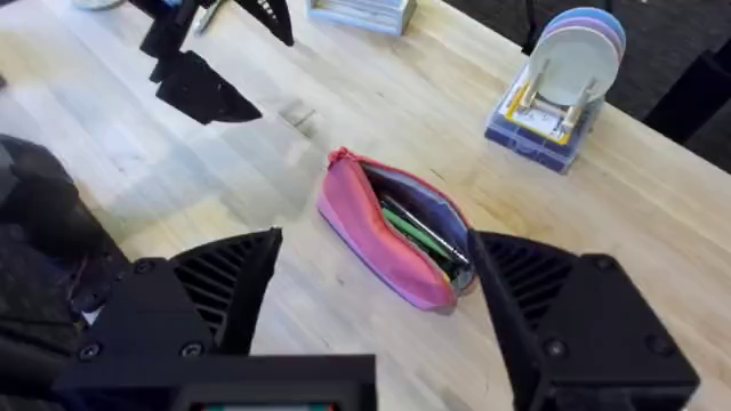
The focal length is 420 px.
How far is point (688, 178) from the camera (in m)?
0.621
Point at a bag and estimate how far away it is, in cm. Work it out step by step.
Location: (359, 177)
Edge pixels: (329, 165), (468, 285)
Size in pixels = sqrt((468 - 329)^2 + (285 - 165)^2) = 184 px
Real size ≈ 22.2 cm
Depth = focal length * real size / size in pixels = 420 * 22.2 / 184 = 50.7 cm
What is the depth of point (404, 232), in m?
0.519
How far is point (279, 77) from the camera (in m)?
0.698
